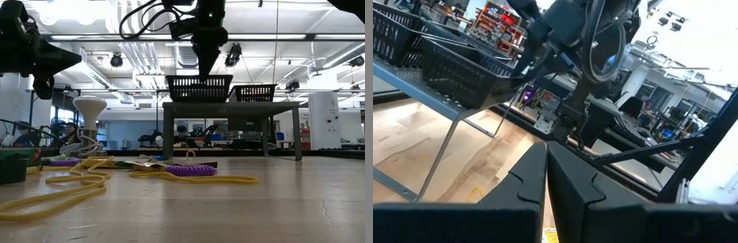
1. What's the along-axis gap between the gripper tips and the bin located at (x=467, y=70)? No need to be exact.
Depth-wise, along the approach, the bin located at (x=467, y=70) lies in front of the fingers by 18 cm.
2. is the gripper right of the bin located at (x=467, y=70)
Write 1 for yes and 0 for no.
1
